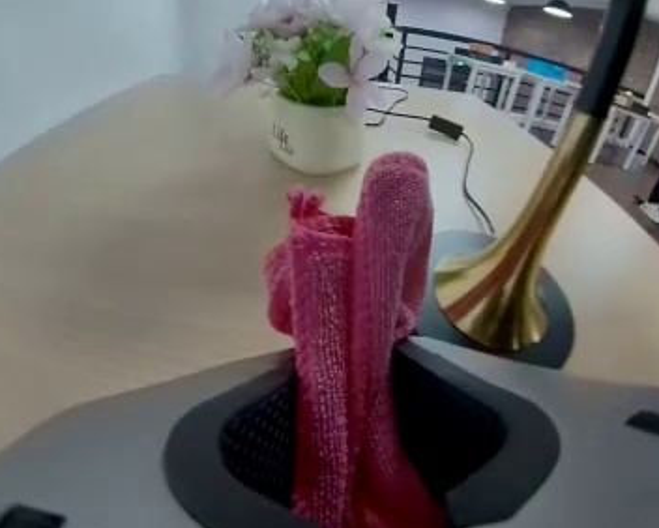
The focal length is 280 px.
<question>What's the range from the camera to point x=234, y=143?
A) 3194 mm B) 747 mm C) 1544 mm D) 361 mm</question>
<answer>D</answer>
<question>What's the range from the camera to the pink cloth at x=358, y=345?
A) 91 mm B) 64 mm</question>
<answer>A</answer>
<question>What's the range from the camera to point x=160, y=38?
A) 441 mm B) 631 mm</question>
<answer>B</answer>
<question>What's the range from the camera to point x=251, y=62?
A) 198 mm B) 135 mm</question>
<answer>A</answer>
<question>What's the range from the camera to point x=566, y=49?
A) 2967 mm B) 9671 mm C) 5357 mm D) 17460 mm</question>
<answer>A</answer>
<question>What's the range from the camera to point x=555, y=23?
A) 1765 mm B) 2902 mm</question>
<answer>B</answer>
